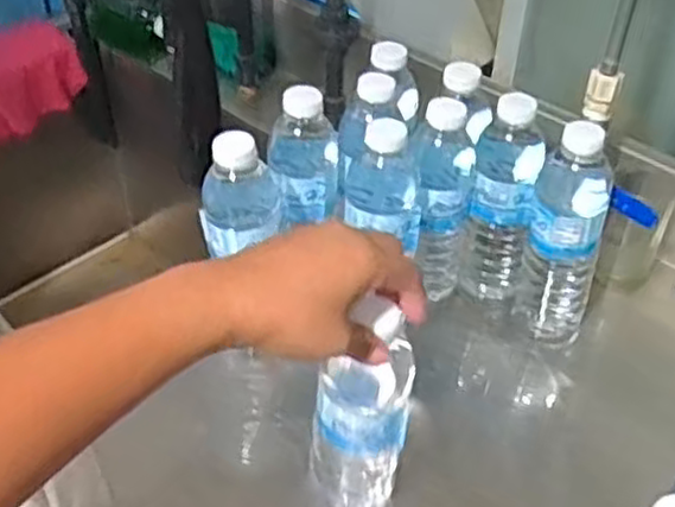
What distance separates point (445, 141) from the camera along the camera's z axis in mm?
681

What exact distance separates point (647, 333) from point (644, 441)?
0.107 metres

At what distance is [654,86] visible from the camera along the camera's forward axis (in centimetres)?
88.7

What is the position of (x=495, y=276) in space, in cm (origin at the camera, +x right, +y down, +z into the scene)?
(15.0, 2.1, 79.5)

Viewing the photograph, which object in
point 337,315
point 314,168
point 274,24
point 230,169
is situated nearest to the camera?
point 337,315

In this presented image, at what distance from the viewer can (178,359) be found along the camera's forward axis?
392 mm

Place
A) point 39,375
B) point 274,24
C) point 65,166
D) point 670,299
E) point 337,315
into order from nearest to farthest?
point 39,375
point 337,315
point 670,299
point 274,24
point 65,166

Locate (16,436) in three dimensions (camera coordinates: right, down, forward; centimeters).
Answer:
(-13.0, 7.4, 34.2)

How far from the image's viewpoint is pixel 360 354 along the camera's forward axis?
0.469 meters

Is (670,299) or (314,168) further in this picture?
(670,299)

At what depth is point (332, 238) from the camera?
43.4cm

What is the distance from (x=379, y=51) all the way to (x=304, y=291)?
1.279ft

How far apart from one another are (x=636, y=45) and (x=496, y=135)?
0.299 metres

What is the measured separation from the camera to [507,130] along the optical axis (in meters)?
0.683

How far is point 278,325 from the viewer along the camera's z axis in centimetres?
41.6

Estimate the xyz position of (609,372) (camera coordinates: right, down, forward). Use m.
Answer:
(0.275, 0.120, 0.844)

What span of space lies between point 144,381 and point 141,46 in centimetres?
95.8

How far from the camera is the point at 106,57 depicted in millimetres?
1219

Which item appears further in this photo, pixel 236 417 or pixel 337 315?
pixel 236 417

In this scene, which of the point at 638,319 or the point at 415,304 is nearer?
the point at 415,304

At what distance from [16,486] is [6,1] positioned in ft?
3.944

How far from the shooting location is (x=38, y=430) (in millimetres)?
348

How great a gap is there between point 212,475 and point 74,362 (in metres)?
0.270
